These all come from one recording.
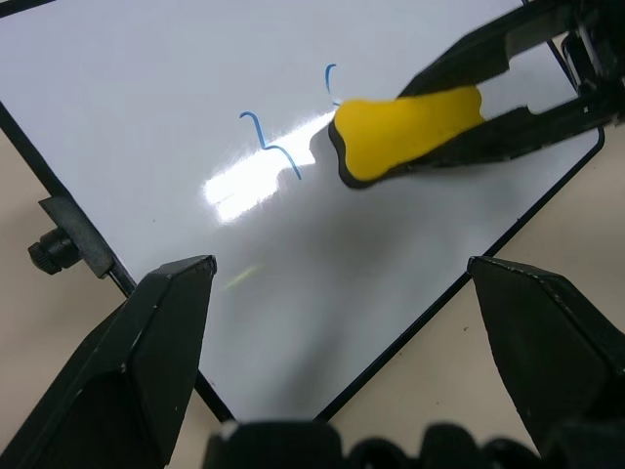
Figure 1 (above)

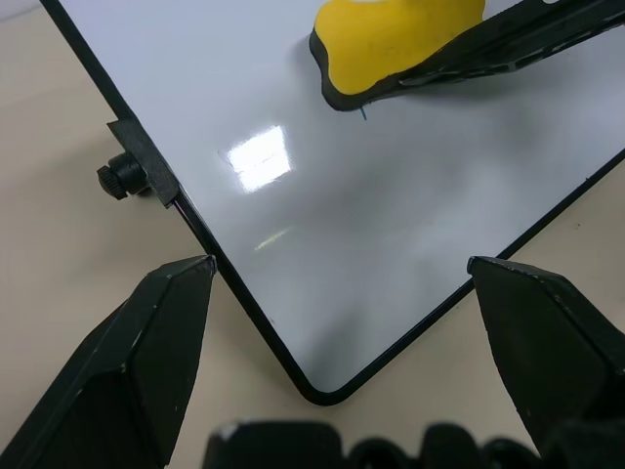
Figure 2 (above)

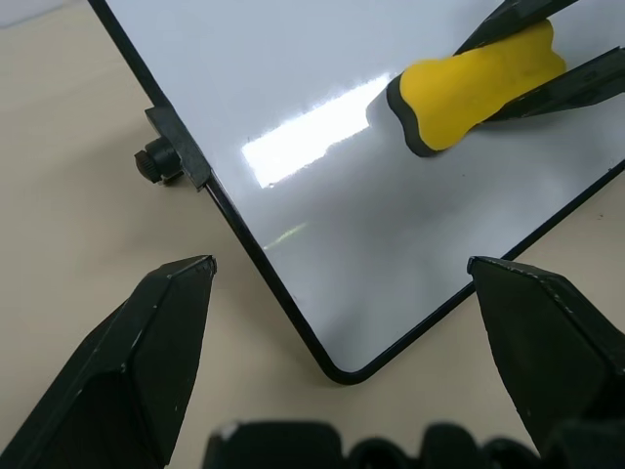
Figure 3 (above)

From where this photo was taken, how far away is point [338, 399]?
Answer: 0.153 m.
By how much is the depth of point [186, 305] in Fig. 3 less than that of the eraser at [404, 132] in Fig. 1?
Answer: 0.079 m.
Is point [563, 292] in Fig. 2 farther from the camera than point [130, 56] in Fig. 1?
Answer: Nope.
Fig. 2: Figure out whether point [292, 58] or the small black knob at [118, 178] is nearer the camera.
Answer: The small black knob at [118, 178].
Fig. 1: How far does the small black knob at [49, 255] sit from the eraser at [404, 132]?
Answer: 0.141 m.
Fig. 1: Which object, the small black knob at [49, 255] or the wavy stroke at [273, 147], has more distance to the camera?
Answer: The wavy stroke.
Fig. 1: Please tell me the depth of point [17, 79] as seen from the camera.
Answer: 0.138 m.
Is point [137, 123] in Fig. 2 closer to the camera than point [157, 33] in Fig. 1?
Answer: Yep.
